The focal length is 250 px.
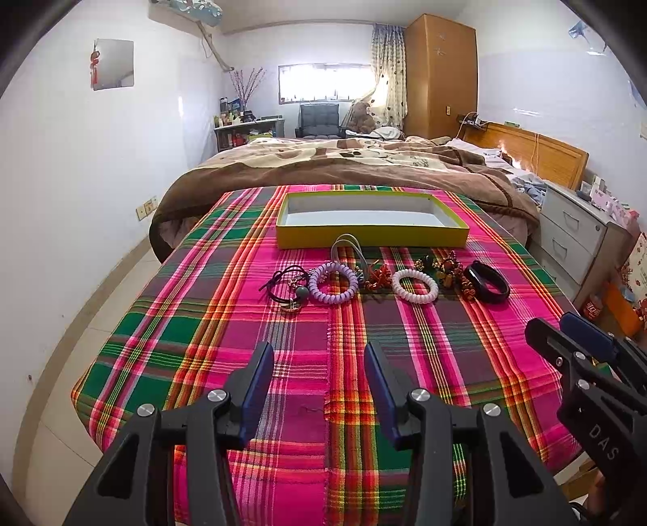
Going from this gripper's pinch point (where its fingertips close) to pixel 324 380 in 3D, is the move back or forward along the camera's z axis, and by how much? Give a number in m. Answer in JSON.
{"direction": "forward", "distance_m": 0.047}

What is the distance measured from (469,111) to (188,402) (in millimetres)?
2822

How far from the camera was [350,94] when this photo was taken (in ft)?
7.818

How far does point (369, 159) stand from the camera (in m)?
1.056

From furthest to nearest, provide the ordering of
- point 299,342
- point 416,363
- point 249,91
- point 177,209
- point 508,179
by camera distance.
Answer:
point 249,91
point 508,179
point 177,209
point 299,342
point 416,363

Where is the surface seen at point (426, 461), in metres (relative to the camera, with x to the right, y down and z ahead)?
(0.027, 0.046, 0.047)

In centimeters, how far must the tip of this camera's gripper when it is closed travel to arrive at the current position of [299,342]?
8.2

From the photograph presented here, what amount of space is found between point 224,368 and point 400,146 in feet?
5.313

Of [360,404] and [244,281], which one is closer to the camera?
[360,404]

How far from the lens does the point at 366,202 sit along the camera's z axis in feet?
1.430

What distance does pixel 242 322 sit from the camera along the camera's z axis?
0.227 m

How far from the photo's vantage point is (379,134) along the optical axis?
2372mm

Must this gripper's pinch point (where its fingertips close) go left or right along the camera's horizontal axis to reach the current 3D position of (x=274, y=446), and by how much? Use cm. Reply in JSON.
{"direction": "left", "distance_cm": 3.0}

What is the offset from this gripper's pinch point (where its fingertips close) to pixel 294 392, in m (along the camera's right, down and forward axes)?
(-0.019, 0.045, 0.039)

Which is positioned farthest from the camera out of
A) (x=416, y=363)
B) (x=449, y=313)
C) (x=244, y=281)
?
(x=244, y=281)

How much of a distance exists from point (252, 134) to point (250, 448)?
297.3cm

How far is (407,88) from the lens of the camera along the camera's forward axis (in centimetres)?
212.4

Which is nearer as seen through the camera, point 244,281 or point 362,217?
point 244,281

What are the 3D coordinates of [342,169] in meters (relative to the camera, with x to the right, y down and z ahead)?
(0.088, -0.453, 0.917)

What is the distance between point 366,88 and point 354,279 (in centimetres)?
313.8

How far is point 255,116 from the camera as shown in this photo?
2489 mm

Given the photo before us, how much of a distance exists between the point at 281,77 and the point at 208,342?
3287mm

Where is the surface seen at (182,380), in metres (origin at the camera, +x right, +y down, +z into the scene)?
(-0.114, 0.080, 0.171)

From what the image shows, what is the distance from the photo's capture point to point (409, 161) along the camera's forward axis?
1.121 metres

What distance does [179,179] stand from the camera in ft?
2.810

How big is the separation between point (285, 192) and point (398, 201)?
0.251 meters

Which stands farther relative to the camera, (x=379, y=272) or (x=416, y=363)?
(x=379, y=272)
